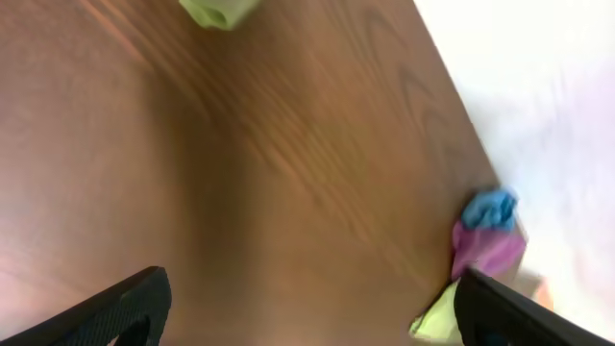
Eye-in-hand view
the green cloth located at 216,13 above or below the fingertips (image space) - above
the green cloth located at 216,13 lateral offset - left 8.1cm
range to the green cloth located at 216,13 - 26.9cm
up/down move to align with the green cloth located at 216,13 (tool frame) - up 7.8cm
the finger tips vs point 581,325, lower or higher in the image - higher
